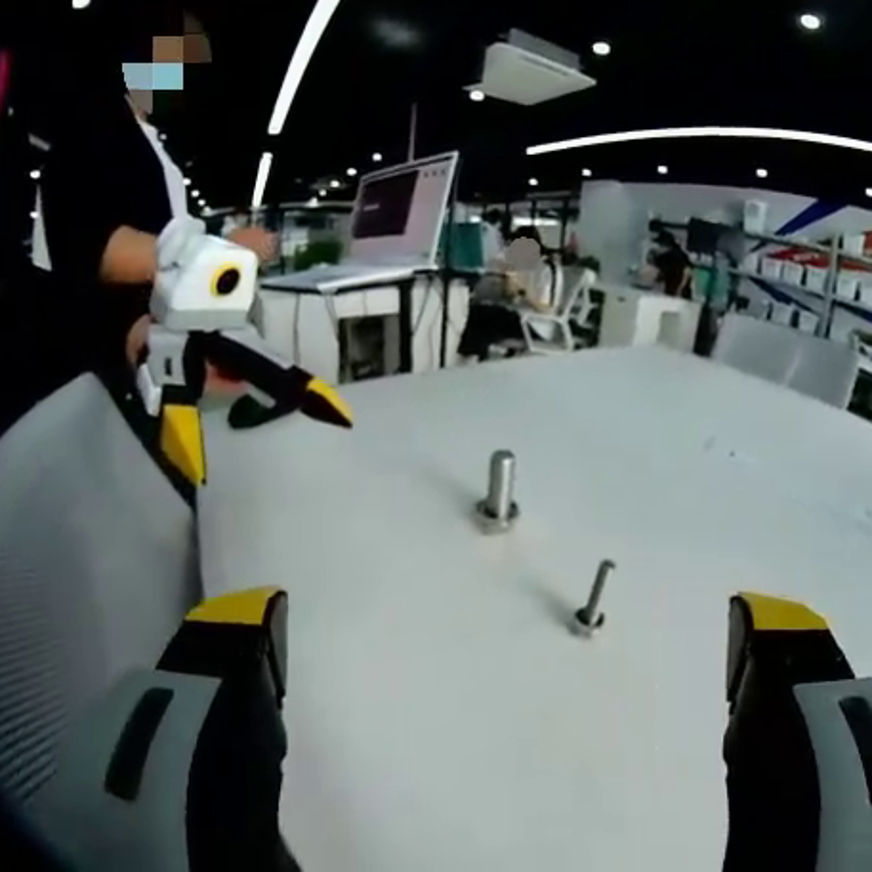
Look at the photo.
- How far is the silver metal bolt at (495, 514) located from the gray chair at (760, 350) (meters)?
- Estimated: 0.975 m.
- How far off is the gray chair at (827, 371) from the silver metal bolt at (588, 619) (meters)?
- About 0.997 m, straight-line.
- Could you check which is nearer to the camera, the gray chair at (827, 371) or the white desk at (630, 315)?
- The gray chair is closer to the camera.
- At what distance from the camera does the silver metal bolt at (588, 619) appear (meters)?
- Looks like 0.224 m.
